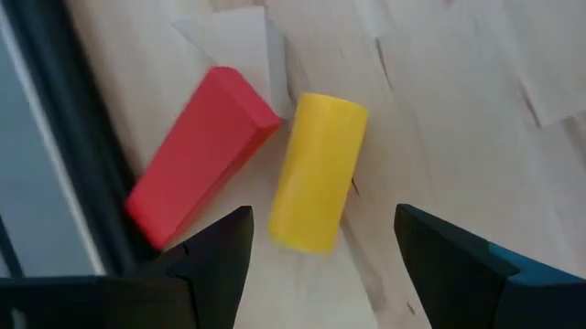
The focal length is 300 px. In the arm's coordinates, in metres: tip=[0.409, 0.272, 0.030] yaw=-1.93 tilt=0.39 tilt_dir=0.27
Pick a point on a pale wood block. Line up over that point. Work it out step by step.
Pale wood block: pixel (238, 46)
Spot straight below the gripper: (325, 217)
Error right in the image ≈ -0.032 m
Error up in the image ≈ 0.066 m
Image right, in the arm's axes = (cos(yaw), sin(yaw)) = (cos(-1.93), sin(-1.93)) = (-0.352, -0.936)
Image up, in the arm's axes = (-sin(yaw), cos(yaw)) = (0.936, -0.352)
Move = error right × image right + error up × image up = -0.032 × (-0.352, -0.936) + 0.066 × (0.936, -0.352) = (0.073, 0.007) m
Target = tip + move = (0.409, 0.272) + (0.073, 0.007) = (0.482, 0.279) m
Length of the move = √(0.073² + 0.007²) = 0.073 m
Lined up before moving (within 0.02 m)? 0.073 ≥ 0.02, so no
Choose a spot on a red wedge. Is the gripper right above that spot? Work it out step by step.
Red wedge: pixel (197, 155)
Spot straight below the gripper: (325, 217)
Error right in the image ≈ -0.047 m
Error up in the image ≈ 0.024 m
Image right, in the arm's axes = (cos(yaw), sin(yaw)) = (cos(-1.93), sin(-1.93)) = (-0.352, -0.936)
Image up, in the arm's axes = (-sin(yaw), cos(yaw)) = (0.936, -0.352)
Move = error right × image right + error up × image up = -0.047 × (-0.352, -0.936) + 0.024 × (0.936, -0.352) = (0.039, 0.036) m
Target = tip + move = (0.409, 0.272) + (0.039, 0.036) = (0.448, 0.308) m
Length of the move = √(0.039² + 0.036²) = 0.053 m
Lined up (within 0.02 m)? 0.053 ≥ 0.02, so no
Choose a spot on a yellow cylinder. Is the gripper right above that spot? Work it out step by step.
Yellow cylinder: pixel (318, 171)
Spot straight below the gripper: (325, 217)
Error right in the image ≈ -0.003 m
Error up in the image ≈ 0.018 m
Image right, in the arm's axes = (cos(yaw), sin(yaw)) = (cos(-1.93), sin(-1.93)) = (-0.352, -0.936)
Image up, in the arm's axes = (-sin(yaw), cos(yaw)) = (0.936, -0.352)
Move = error right × image right + error up × image up = -0.003 × (-0.352, -0.936) + 0.018 × (0.936, -0.352) = (0.018, -0.004) m
Target = tip + move = (0.409, 0.272) + (0.018, -0.004) = (0.427, 0.268) m
Length of the move = √(0.018² + (-0.004)²) = 0.018 m
Lined up (within 0.02 m)? 0.018 < 0.02, so yes
